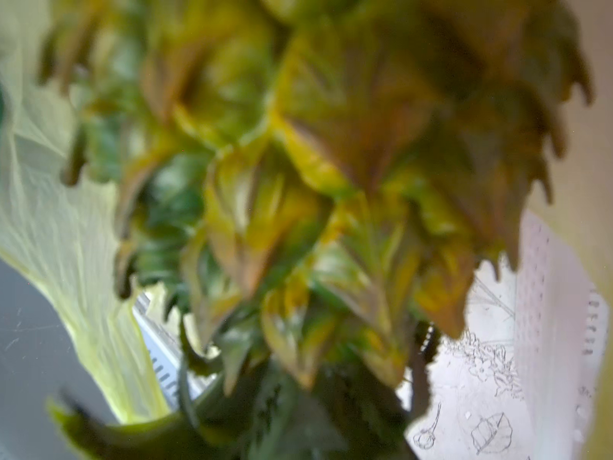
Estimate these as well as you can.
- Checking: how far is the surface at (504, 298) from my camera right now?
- 202 mm
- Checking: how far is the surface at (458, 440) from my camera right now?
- 246 mm
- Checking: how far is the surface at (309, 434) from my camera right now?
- 62 mm
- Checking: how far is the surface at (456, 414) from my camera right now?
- 239 mm
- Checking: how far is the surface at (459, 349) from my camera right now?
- 221 mm
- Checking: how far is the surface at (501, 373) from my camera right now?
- 219 mm
